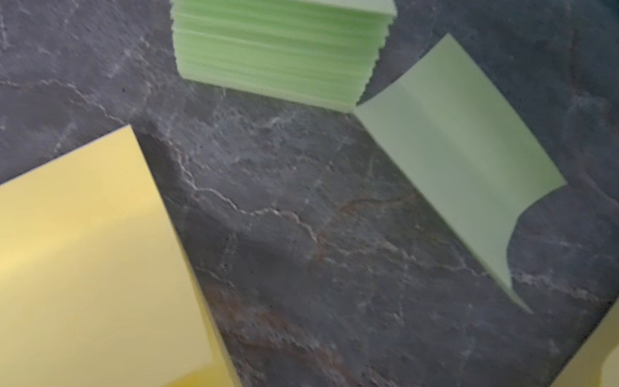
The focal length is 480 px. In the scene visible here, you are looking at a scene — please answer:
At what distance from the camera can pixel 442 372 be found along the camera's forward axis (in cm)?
14.2

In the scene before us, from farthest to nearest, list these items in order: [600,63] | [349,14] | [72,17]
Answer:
[600,63] > [72,17] > [349,14]

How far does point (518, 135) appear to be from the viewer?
156mm

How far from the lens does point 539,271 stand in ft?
0.50

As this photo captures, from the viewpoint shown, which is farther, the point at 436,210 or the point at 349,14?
the point at 436,210

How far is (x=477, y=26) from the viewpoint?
0.526 feet

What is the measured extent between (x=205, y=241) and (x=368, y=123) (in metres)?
0.06

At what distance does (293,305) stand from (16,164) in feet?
0.29

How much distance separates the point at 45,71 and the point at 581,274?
0.17m

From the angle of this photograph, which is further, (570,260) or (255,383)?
(570,260)

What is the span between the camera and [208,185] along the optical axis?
0.14 meters

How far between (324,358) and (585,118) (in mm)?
102

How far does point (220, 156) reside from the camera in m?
0.14

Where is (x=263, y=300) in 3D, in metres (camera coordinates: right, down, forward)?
(-0.014, 0.028, 0.135)

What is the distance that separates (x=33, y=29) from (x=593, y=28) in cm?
16.9

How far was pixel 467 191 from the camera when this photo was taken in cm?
15.1

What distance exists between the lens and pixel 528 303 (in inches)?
5.90

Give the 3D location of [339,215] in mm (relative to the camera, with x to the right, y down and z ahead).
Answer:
(8, 6, 143)

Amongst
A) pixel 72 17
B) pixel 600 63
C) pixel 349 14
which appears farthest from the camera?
pixel 600 63

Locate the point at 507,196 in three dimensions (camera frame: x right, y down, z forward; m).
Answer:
(0.056, 0.001, 0.153)

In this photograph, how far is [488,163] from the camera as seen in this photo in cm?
15.3

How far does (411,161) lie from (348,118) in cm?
2.2

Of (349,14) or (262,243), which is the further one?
(262,243)
